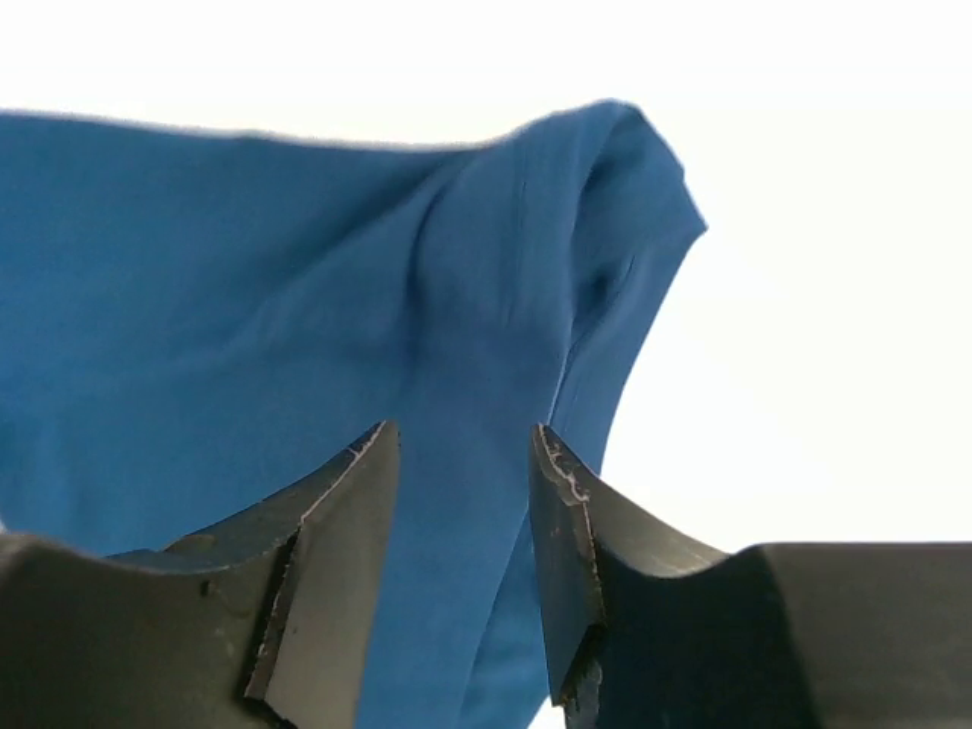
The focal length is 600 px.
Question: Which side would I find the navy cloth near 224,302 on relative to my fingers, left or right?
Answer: Going by the photo, left.

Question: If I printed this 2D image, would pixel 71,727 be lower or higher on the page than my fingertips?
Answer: Pixel 71,727 is lower in the 2D image.

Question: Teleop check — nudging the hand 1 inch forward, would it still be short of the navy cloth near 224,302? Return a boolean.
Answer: true

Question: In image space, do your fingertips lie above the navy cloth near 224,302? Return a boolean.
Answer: False.

